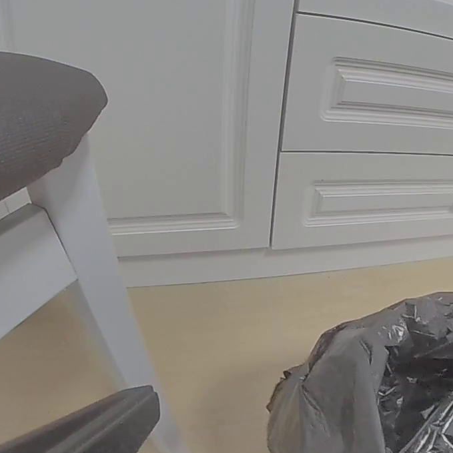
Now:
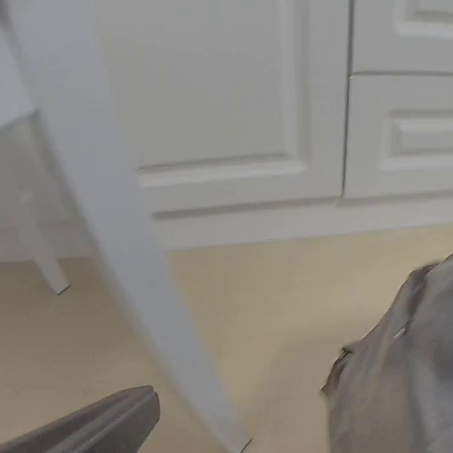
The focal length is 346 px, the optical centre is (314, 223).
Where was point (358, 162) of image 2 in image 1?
[284, 220]
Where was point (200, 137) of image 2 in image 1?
[148, 197]
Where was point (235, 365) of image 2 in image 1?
[178, 394]
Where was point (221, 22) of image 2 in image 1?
[172, 105]
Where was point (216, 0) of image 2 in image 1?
[169, 86]
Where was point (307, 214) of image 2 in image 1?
[239, 261]
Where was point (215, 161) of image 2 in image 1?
[161, 216]
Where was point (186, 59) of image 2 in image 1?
[140, 133]
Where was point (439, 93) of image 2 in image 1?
[355, 167]
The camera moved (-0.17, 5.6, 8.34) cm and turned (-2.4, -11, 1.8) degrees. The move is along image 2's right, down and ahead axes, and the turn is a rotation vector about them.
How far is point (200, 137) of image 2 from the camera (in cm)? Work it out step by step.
Match in image 1: (148, 197)
Lens distortion: too large to triangulate
Estimated depth: about 41.1 cm
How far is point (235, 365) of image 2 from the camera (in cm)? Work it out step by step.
Match in image 1: (178, 394)
Lens distortion: too large to triangulate
Estimated depth: about 38.7 cm
